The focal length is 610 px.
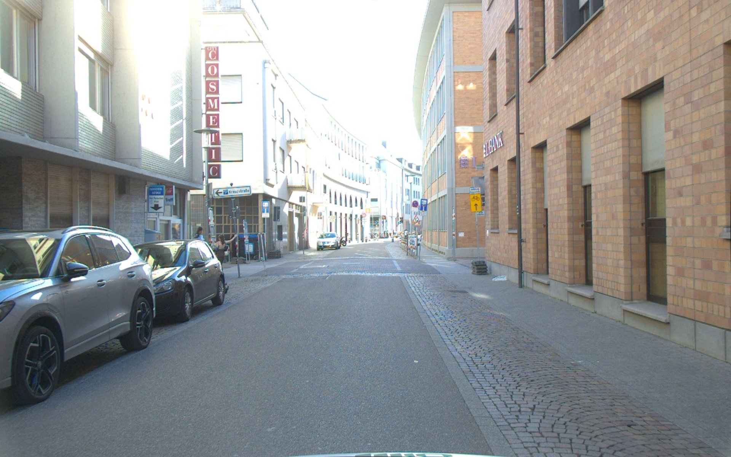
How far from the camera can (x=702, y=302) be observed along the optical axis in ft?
25.3

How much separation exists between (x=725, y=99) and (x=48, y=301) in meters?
7.60

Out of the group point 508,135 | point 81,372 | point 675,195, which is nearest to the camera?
point 81,372

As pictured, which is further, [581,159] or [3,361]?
[581,159]

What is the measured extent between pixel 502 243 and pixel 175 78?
12.1 meters

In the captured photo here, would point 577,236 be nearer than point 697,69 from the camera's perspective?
No

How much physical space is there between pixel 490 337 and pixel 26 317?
605cm

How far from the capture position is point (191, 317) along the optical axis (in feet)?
37.4

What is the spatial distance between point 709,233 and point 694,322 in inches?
46.3

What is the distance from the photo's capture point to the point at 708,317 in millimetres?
7578

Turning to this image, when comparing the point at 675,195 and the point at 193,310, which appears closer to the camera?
the point at 675,195

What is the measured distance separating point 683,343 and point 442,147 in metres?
30.6

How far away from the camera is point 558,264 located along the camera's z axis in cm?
1390

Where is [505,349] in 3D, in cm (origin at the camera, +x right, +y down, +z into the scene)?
(178, 158, 818)

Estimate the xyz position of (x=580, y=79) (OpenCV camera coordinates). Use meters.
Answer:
(4.15, -2.74, 12.19)

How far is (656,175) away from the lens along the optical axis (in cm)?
1007

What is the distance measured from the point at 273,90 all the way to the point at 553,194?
25.8 m

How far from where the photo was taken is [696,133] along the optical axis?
782 cm

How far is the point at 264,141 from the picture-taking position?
34.5 metres

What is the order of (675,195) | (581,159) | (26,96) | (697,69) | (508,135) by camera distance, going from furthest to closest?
1. (508,135)
2. (581,159)
3. (26,96)
4. (675,195)
5. (697,69)

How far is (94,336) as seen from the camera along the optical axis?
6.97 meters

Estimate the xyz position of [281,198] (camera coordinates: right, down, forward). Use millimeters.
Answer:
(-5912, -1630, 40375)

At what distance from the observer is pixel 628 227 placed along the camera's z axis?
395 inches
